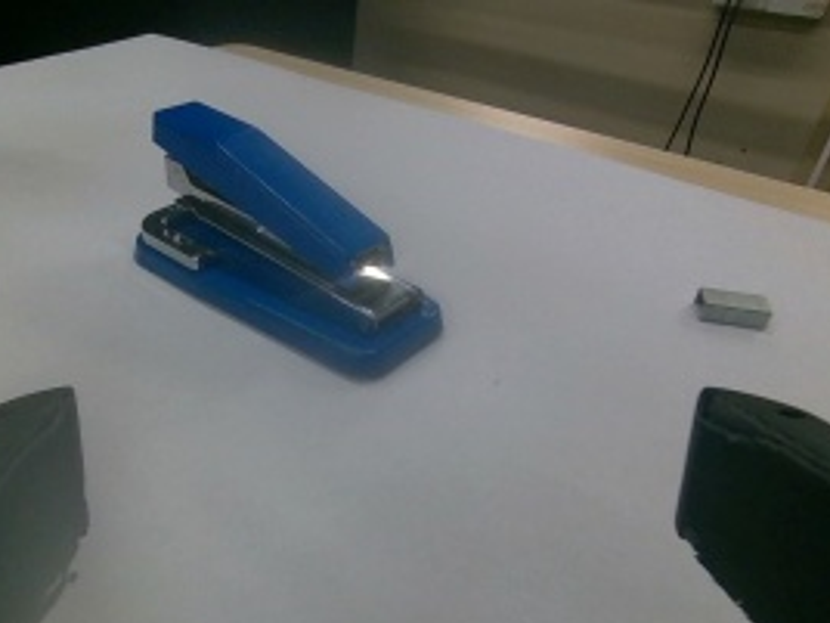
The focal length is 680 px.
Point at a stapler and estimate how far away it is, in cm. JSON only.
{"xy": [267, 246], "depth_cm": 25.3}
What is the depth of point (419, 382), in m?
0.229
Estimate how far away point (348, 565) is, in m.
0.171
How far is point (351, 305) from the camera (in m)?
0.230
